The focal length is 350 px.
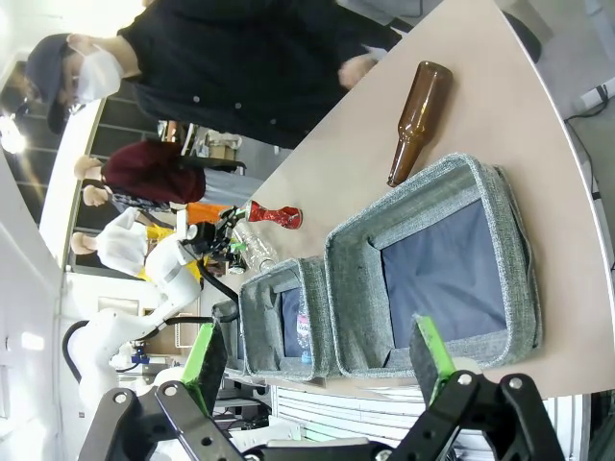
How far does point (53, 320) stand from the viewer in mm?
4289

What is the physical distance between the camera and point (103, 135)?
5704mm

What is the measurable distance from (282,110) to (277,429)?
3.171 ft

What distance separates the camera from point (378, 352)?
513 mm

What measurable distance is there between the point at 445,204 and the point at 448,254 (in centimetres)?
6.8

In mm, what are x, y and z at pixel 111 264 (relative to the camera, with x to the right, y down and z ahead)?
(-1504, 199, 2370)

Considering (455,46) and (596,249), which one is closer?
(596,249)

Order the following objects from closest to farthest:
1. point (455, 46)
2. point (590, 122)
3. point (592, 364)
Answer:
point (592, 364)
point (455, 46)
point (590, 122)

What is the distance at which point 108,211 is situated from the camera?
5.48 metres

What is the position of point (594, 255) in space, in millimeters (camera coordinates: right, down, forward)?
(292, 18, 268)

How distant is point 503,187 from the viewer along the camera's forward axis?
333 mm

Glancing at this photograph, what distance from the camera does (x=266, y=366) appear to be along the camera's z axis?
80.0cm

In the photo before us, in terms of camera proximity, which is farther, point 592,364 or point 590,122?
point 590,122

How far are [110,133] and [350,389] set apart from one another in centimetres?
692.1

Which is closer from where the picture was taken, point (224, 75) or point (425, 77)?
point (425, 77)

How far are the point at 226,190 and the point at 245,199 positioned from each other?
0.571ft

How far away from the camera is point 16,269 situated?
2.80 meters

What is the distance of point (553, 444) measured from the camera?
0.204 feet

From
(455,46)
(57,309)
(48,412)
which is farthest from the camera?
(57,309)

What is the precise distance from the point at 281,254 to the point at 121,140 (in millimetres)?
6375

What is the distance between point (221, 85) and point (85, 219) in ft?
19.09

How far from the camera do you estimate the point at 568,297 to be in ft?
0.95

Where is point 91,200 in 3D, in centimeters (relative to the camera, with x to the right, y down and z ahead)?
(-181.4, -32.2, 251.4)
